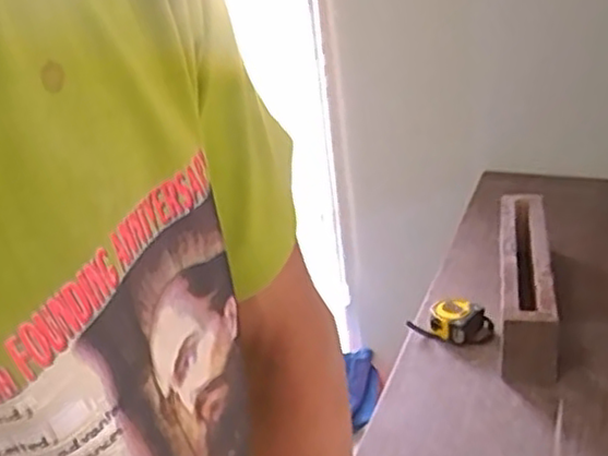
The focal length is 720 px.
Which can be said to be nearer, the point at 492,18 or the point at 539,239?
the point at 539,239

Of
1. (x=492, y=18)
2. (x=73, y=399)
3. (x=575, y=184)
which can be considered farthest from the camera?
(x=492, y=18)

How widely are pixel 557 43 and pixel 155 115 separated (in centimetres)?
149.9

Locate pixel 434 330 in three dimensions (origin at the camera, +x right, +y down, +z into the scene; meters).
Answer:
(0.189, 0.147, 1.035)

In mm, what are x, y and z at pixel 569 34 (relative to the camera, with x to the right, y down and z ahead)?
(571, -417, 1540)

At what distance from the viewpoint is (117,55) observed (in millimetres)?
240

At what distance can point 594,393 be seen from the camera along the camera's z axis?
92.1 cm

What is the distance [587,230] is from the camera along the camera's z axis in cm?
127.9

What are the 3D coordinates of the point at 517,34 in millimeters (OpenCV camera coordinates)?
(516, -468, 1729)

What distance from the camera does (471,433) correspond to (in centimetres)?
88.3

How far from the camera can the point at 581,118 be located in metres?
1.449

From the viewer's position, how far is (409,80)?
6.687ft

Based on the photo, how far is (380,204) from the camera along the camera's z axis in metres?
1.835

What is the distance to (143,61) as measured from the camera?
251mm

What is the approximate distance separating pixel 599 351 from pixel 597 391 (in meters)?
0.090

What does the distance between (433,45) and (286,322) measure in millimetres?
1738

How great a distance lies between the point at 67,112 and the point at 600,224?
1231 millimetres

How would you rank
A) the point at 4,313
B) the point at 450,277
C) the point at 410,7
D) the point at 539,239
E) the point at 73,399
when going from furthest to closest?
1. the point at 410,7
2. the point at 450,277
3. the point at 539,239
4. the point at 73,399
5. the point at 4,313

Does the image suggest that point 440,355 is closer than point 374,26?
Yes

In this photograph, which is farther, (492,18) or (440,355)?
(492,18)

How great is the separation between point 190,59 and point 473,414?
751mm

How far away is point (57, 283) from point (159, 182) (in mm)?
57

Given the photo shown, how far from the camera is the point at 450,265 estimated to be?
125.2 cm
